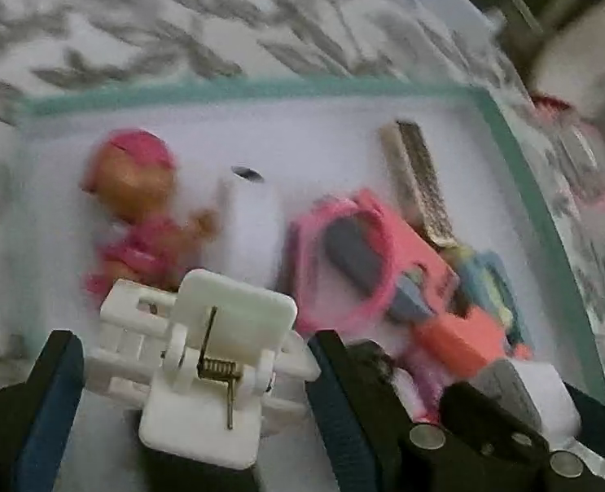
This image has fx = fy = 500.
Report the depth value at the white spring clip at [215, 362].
9.9cm
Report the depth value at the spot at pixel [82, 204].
20.9cm
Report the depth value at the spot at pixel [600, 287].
34.0cm
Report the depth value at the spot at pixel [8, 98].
21.5cm
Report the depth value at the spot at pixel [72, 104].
20.1cm
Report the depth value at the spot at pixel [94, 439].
17.6cm
